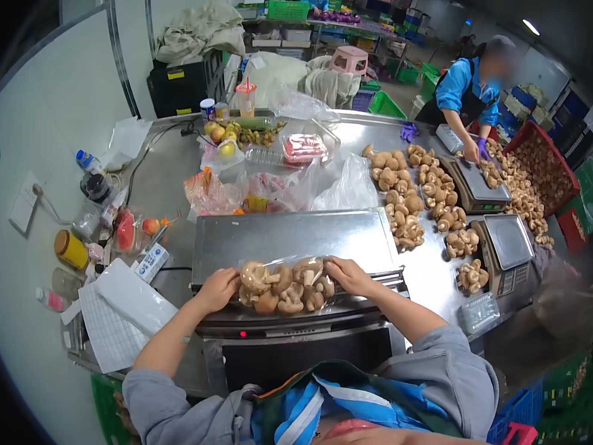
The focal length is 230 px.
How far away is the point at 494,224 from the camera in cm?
68.1

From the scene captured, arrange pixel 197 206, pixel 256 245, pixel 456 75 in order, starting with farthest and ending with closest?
pixel 456 75, pixel 197 206, pixel 256 245

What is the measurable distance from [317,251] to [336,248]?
4.4cm

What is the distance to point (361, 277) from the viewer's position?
406 millimetres

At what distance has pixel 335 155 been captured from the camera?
87.6 centimetres

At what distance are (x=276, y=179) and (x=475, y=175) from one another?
942 mm

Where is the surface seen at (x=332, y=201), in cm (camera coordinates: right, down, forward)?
(12.0, -7.1, 76.3)

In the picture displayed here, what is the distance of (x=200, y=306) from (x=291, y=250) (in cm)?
23.4

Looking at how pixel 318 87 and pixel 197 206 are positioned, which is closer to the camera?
pixel 197 206

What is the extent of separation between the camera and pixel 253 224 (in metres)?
0.534

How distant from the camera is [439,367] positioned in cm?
22.0

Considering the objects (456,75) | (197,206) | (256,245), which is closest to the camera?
(256,245)

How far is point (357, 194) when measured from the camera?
0.774m

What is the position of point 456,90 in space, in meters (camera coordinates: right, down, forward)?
(0.799, -0.682, 0.805)

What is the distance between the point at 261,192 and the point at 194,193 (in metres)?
0.234

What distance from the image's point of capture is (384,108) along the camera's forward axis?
2.491 m

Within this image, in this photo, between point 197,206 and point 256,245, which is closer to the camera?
point 256,245

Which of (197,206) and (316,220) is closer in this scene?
(316,220)

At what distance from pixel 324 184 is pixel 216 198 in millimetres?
410

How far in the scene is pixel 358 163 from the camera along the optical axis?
80.8cm

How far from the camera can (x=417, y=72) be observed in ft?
13.319

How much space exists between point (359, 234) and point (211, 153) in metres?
0.650

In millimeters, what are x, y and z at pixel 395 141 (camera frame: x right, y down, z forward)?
(489, -407, 1016)
